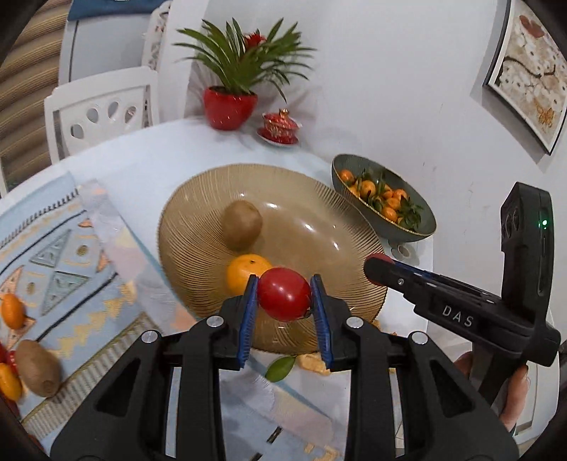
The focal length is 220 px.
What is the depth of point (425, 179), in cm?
48.2
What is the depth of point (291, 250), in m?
0.32
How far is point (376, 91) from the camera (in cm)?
44.4
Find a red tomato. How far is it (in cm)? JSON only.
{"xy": [284, 293], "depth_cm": 10.7}
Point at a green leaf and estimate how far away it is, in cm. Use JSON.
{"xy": [280, 368], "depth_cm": 19.3}
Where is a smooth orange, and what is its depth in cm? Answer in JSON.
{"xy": [243, 266], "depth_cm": 22.3}
